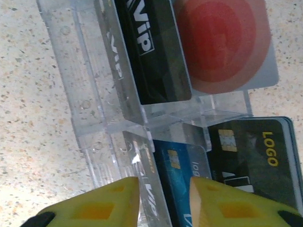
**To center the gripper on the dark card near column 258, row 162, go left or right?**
Right

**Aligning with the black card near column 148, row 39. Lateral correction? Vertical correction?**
Left 0.008 m, then up 0.051 m

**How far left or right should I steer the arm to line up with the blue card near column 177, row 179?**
Right 0.008 m

